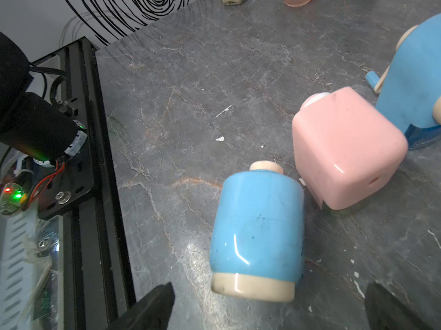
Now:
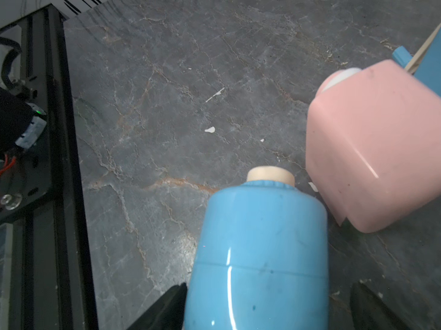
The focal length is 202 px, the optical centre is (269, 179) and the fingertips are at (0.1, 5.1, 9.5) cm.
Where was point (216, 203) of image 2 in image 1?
[230, 183]
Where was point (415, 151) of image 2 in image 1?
[358, 147]
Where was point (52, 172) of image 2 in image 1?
[94, 174]
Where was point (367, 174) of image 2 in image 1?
[327, 163]
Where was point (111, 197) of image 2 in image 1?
[141, 193]
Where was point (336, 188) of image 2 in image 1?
[314, 177]
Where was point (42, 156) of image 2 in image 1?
[85, 162]
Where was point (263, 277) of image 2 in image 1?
[258, 221]
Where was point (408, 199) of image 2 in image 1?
[354, 178]
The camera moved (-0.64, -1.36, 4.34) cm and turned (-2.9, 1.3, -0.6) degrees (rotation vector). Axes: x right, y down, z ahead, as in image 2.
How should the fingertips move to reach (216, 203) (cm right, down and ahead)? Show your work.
Same point in image 1: (230, 183)
Lens distortion: small
Corrected for the turn = (230, 183) rotated by (2.9, -1.3, 0.6) degrees = (225, 172)
Shift in y = 172 - 203 = -31 px
Pixels from centre = 172 - 179 = -7 px
Depth = (focal length * move down - pixels from centre * move ahead) / shift = (202 * (-1.36) - (-7) * 4.34) / (-31) = (-274.72 - (-30.38)) / (-31) = -244.34 / (-31) = 7.9 cm
Right of the camera = (x - centre x) * depth / focal length = (216 - 269) * 7.9 / 202 = -2.1 cm
Down from the camera = (y - centre y) * depth / focal length = (203 - 179) * 7.9 / 202 = 0.9 cm
Offset = (right, down, depth) - fingertips = (-2.1, 0.9, 7.9) - (0.1, 5.1, 9.5) = (-2.2, -4.2, -1.6) cm
Would closing now pinch that exact spot? no
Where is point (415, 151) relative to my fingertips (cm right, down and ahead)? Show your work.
Same point in image 1: (358, 147)
Lens distortion: small
Corrected for the turn = (358, 147) rotated by (2.9, -1.3, 0.6) degrees = (354, 138)
Shift in x = 354 - 415 = -61 px
Pixels from centre = 354 - 269 = 85 px
Depth = (focal length * move right - pixels from centre * move ahead) / shift = (202 * (-0.64) - 85 * 4.34) / (-61) = (-129.28 - 368.9) / (-61) = -498.18 / (-61) = 8.2 cm
Right of the camera = (x - centre x) * depth / focal length = (415 - 269) * 8.2 / 202 = 5.9 cm
Down from the camera = (y - centre y) * depth / focal length = (151 - 179) * 8.2 / 202 = -1.1 cm
Offset = (right, down, depth) - fingertips = (5.9, -1.1, 8.2) - (0.1, 5.1, 9.5) = (5.8, -6.2, -1.3) cm
Would closing now pinch that exact spot? no
